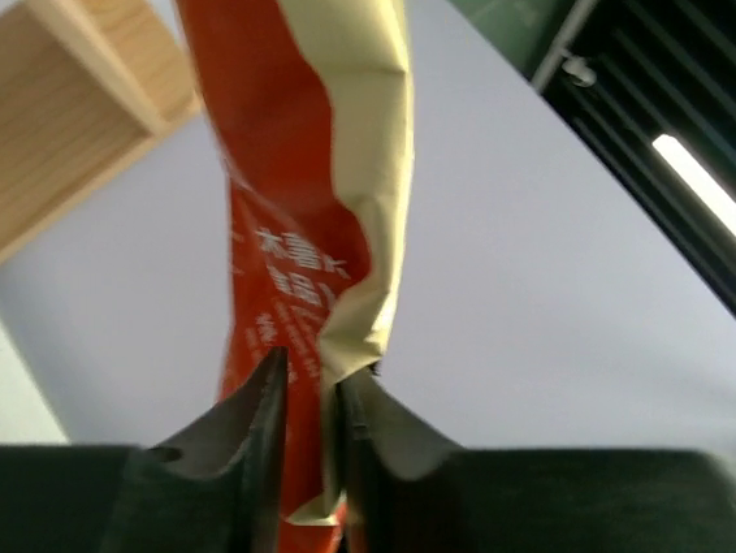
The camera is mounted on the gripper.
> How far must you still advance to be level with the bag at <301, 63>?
Around 0.9 inches to go.
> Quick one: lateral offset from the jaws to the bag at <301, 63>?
Something like 0.1 inches to the left.
